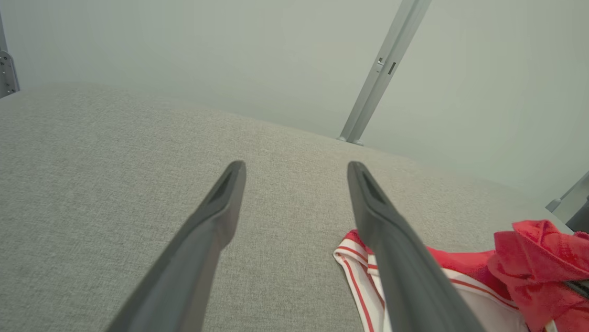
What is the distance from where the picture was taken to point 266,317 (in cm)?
19.8

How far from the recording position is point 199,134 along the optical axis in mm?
358

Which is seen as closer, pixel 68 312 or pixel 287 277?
pixel 68 312

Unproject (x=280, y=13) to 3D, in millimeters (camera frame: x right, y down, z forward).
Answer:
(-35, -381, 621)

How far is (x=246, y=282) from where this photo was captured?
21.3cm

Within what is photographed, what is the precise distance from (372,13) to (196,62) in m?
0.479

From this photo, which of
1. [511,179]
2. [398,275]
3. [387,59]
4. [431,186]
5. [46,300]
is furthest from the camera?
[511,179]

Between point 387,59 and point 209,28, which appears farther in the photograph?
point 387,59

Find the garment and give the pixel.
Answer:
(540, 259)

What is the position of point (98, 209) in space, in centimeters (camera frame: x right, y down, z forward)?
(-17.2, 3.9, 21.9)

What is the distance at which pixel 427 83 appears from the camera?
2.504ft

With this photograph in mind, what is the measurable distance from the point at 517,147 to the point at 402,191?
0.844m

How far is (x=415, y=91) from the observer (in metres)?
0.774

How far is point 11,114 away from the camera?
0.944 ft

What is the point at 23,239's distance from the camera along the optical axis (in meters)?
0.181

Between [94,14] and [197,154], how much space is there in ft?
1.930

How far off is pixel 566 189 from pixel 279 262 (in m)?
1.453

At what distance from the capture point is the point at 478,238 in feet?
1.188
